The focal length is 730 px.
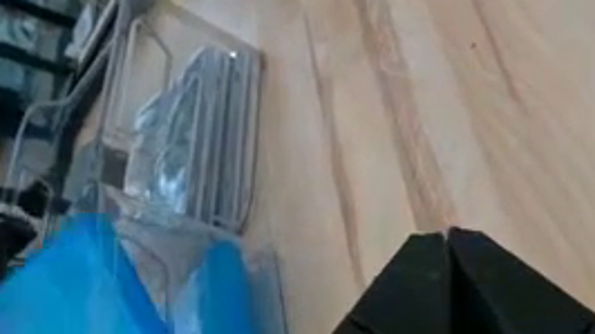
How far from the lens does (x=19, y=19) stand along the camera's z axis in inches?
202.11

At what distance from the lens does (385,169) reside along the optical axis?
0.35 meters

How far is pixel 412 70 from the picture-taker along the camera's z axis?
353mm

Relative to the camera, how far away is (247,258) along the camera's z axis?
451 mm

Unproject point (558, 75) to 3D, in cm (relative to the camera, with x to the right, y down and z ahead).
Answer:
(10.0, -3.5, 26.8)

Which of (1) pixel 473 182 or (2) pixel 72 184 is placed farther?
(2) pixel 72 184

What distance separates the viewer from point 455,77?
0.32 meters

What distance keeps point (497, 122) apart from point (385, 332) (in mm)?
235

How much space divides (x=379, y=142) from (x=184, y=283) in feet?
0.47

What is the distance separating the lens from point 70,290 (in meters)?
0.38

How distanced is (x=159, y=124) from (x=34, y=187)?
382 millimetres

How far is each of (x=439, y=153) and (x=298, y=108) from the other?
0.14m

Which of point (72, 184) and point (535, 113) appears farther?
point (72, 184)

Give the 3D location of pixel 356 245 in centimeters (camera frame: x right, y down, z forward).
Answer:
(3.0, 3.8, 35.6)

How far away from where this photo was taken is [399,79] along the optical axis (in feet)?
1.19

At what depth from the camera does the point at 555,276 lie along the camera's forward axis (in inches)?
9.72

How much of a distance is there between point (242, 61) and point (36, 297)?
0.22 m

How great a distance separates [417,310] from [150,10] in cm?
46.1

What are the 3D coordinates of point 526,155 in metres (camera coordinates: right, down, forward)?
(0.089, -0.004, 0.273)

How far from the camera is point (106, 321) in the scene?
0.38 metres
